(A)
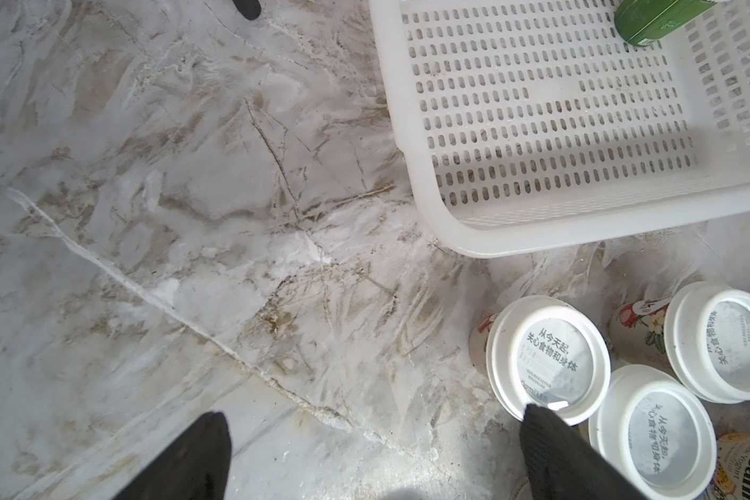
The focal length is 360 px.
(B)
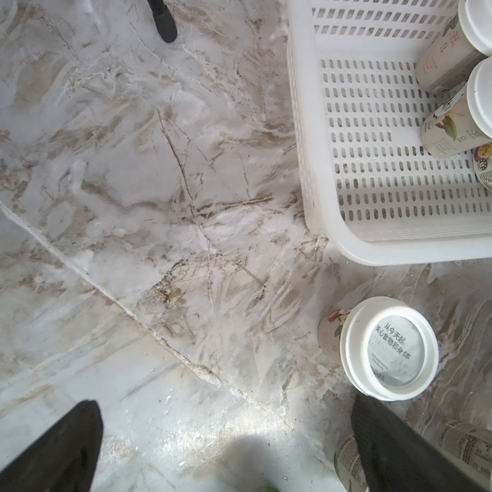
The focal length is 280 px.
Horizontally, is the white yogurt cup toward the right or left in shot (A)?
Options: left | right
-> right
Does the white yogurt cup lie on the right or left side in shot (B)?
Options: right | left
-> right
